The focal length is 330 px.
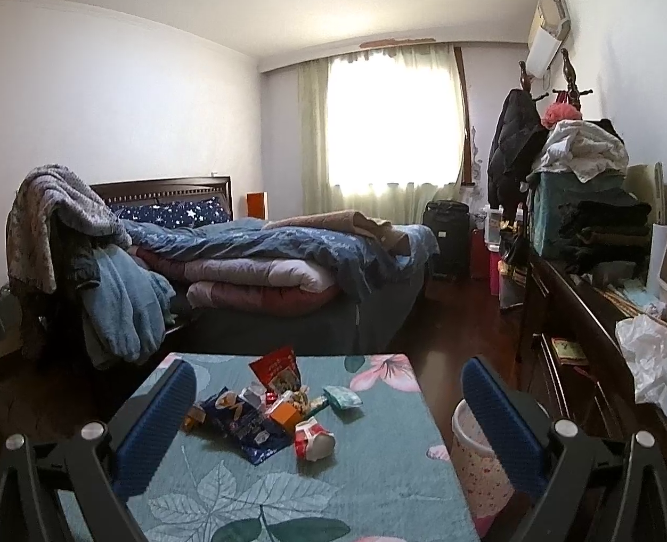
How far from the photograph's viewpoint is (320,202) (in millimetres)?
3667

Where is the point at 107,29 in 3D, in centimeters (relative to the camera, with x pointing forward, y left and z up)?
(163.3, 185.8, 198.4)

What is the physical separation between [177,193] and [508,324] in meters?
2.917

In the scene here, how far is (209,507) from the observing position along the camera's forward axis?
31.9cm

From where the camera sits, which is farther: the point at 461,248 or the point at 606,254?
the point at 461,248

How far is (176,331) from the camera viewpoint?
1064 millimetres

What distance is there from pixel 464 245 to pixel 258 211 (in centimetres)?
218.3

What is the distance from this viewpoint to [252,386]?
1.766 ft

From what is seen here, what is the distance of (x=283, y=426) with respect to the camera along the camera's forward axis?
1.512ft

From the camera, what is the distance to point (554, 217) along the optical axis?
1017 millimetres

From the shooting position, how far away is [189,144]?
2791mm

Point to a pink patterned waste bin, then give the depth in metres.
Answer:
[477, 467], 0.515 metres

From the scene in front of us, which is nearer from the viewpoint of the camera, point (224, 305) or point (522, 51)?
point (224, 305)

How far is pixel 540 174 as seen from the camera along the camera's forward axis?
1059mm

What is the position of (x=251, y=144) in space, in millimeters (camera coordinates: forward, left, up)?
(3618, 981, 1504)

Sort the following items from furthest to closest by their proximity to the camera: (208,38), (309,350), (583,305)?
(208,38), (309,350), (583,305)

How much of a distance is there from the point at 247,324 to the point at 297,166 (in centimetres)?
302.2

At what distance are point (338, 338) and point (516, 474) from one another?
0.908m
